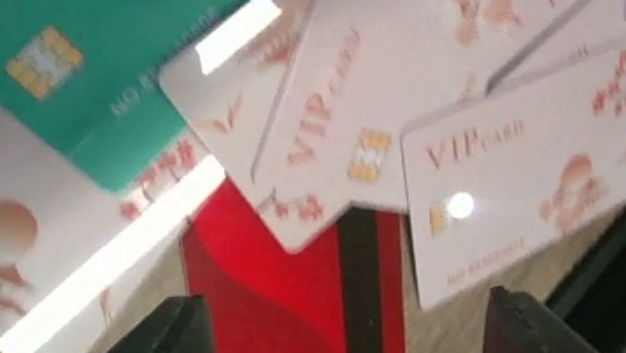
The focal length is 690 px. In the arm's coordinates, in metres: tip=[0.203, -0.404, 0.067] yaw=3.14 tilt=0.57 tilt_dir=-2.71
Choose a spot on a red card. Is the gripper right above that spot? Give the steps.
Red card: pixel (309, 324)
Where the gripper would land: (214, 203)
Offset right in the picture: about 0.022 m
Offset up in the picture: about -0.036 m
Picture right, in the arm's axes = (cos(yaw), sin(yaw)) = (cos(3.14), sin(3.14)) = (-1.000, 0.002)
Picture up, in the arm's axes = (-sin(yaw), cos(yaw)) = (-0.002, -1.000)
Move = offset right * picture right + offset up * picture up = 0.022 * (-1.000, 0.002) + (-0.036) * (-0.002, -1.000) = (-0.022, 0.036) m
Goal = tip + move = (0.203, -0.404) + (-0.022, 0.036) = (0.181, -0.368) m
Length of the move = sqrt((-0.022)^2 + 0.036^2) = 0.042 m
Lined up (within 0.02 m)? 0.042 >= 0.02, so no
